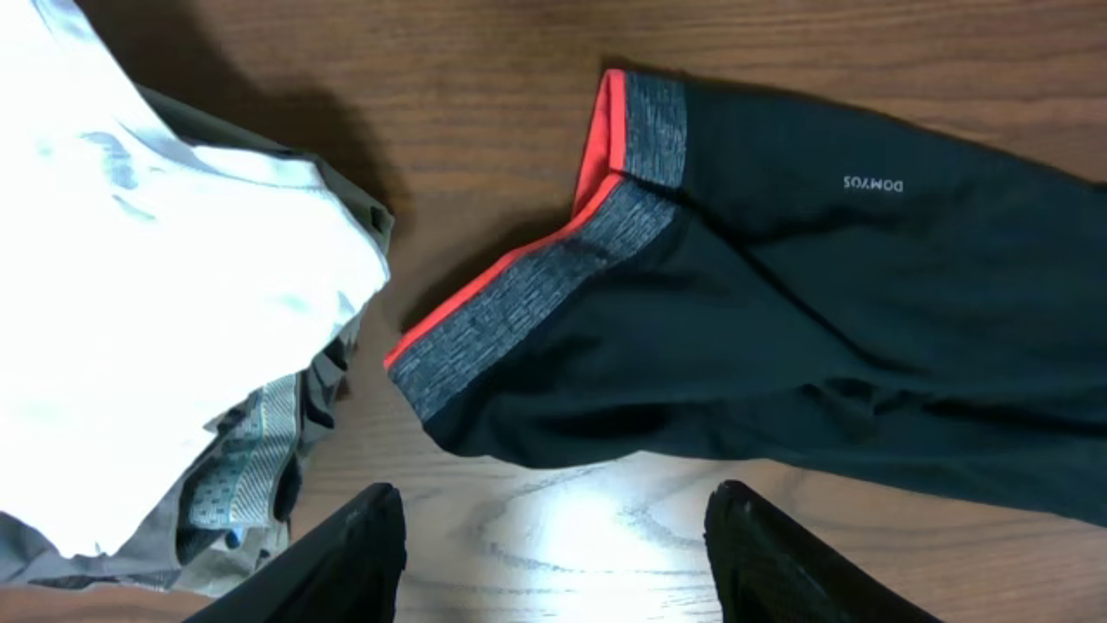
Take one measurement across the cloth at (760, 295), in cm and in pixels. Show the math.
Real span ≈ 23.1 cm
Edges: (744, 458), (781, 95)
Span in the image = √((781 − 744)² + (458 − 95)²) = 365 px
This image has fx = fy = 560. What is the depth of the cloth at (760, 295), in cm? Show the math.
Distance = focal length × real span ÷ span in the image = 560 × 23.1 ÷ 365 = 35.4 cm
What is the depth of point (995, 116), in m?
0.361
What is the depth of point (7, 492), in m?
0.244
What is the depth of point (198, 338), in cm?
25.4
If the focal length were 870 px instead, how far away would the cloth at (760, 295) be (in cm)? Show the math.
Distance = focal length × real span ÷ span in the image = 870 × 23.1 ÷ 365 = 55.1 cm
